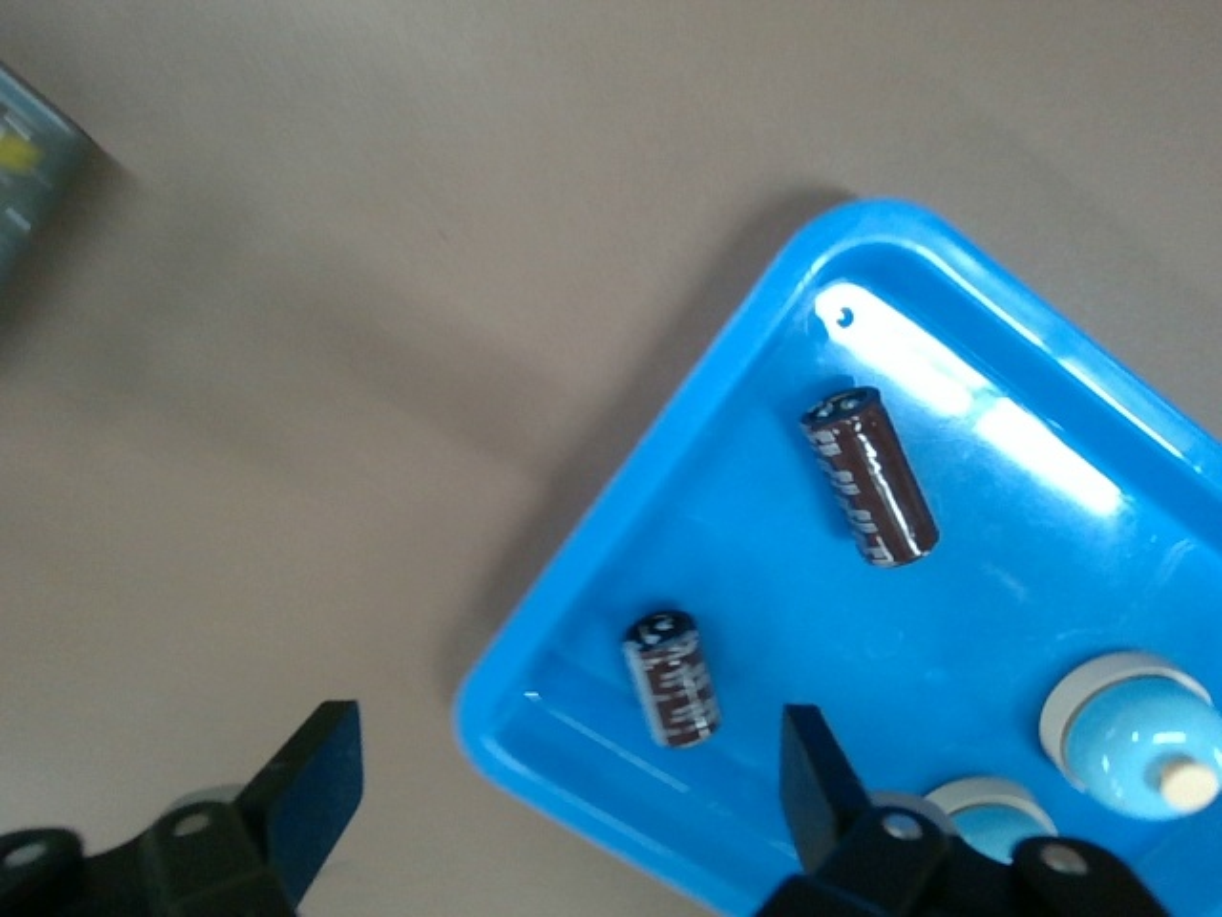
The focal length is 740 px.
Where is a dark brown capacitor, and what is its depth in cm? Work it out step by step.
Pixel: (850, 430)
Opposite edges: (835, 396), (907, 563)
Span in pixels = √((907 - 835)² + (563 - 396)²) = 182 px
Actual span ≈ 6.5 cm
Depth = focal length · actual span / span in pixels = 740 · 6.5 / 182 = 26.4 cm
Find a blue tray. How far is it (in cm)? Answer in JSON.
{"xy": [1072, 486], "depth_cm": 28.4}
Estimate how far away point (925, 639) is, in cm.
30.5
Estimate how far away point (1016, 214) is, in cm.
25.8
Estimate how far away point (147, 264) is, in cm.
26.8
